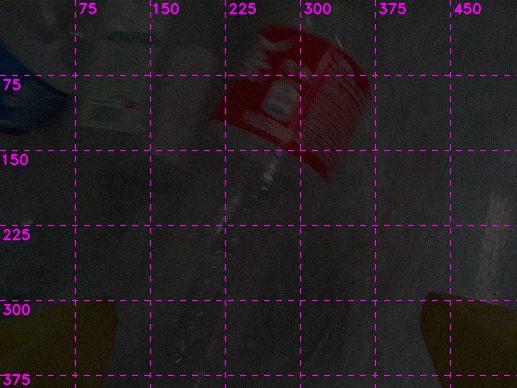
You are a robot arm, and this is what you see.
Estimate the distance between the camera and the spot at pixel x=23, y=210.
7.9 in

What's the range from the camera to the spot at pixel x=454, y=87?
6.6 in

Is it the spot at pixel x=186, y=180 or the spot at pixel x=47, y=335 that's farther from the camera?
the spot at pixel x=186, y=180

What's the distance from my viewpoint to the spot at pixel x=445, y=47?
6.8 in

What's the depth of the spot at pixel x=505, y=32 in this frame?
6.6 in

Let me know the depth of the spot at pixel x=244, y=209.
7.0 in

